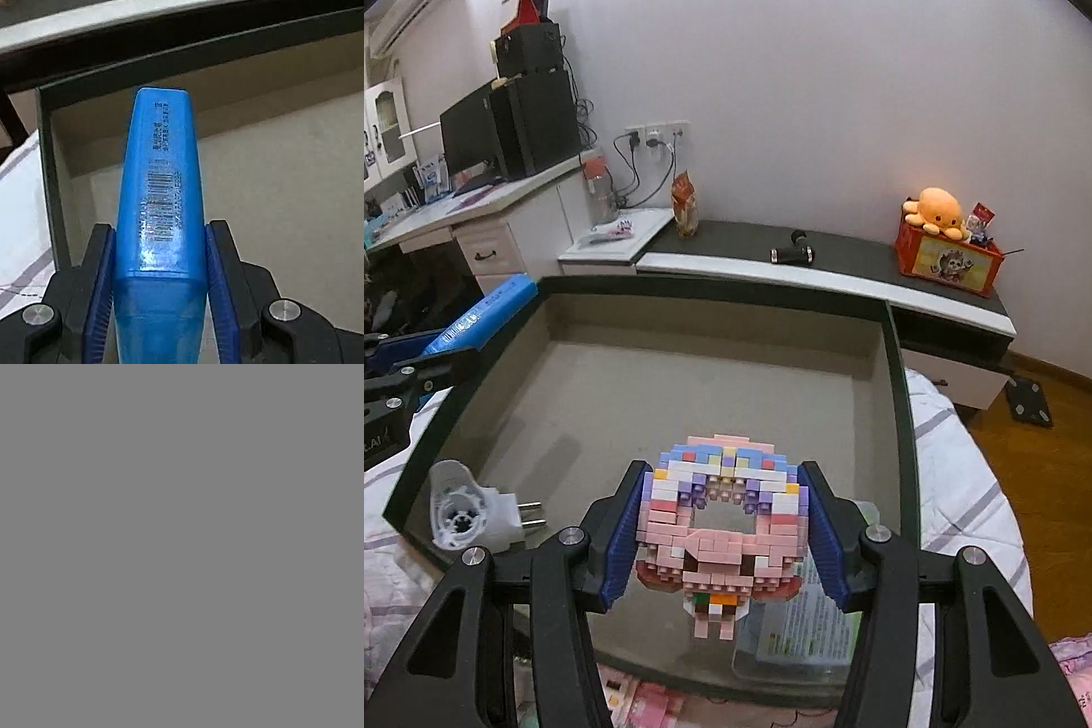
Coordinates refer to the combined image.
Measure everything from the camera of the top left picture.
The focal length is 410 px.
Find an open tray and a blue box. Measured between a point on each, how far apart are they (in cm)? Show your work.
Open tray: pixel (60, 225), depth ≈ 17.3 cm
Blue box: pixel (162, 218), depth ≈ 10.6 cm
Difference in the image plane ≈ 4.7 cm
Depth difference = 17.3 − 10.6 = 6.7 cm
Distance = √(difference in the image plane² + depth difference²) = √(4.7² + 6.7²) = 8.2 cm
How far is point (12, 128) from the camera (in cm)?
108.7
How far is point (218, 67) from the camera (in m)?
0.23
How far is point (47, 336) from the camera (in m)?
0.07
